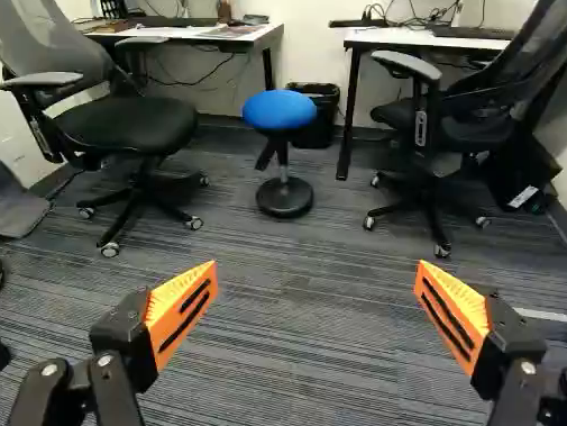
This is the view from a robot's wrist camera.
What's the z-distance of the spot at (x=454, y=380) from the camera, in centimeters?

The camera is 82.8 cm from the spot at (x=454, y=380).

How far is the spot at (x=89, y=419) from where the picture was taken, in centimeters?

Roughly 84.6 cm from the viewpoint.

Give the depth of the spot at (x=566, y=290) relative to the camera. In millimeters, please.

Approximately 1011 mm.

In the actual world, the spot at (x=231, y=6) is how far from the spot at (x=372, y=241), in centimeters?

It's about 174.7 cm.

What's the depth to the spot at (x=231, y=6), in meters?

1.751 m or so.

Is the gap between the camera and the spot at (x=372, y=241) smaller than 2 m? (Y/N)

Y.

